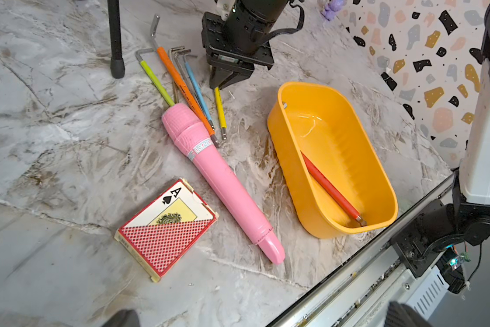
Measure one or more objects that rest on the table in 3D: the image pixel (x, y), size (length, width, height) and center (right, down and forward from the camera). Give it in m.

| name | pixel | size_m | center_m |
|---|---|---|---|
| pink microphone | [188, 133] | [0.222, 0.030, 0.043] | [-0.027, 0.025, 0.377] |

